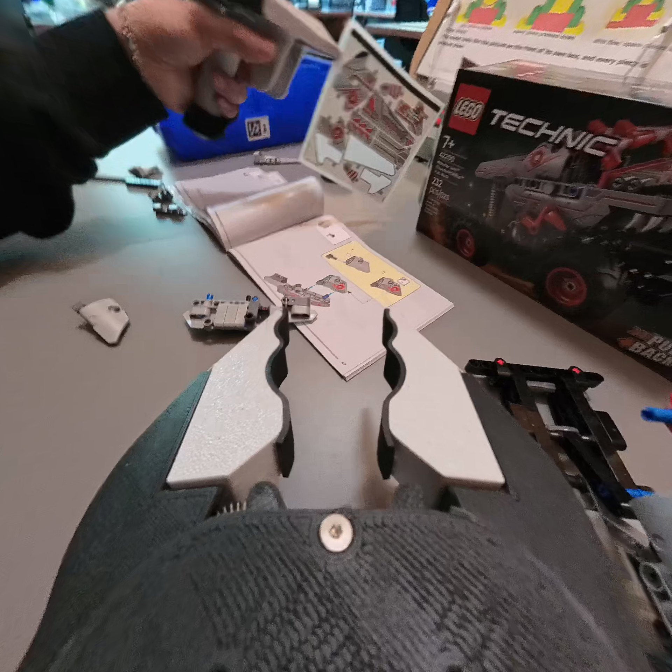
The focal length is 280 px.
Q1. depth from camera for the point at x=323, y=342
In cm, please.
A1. Roughly 22.2 cm

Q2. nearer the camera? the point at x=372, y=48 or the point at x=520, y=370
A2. The point at x=520, y=370

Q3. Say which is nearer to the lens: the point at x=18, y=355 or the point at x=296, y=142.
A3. The point at x=18, y=355

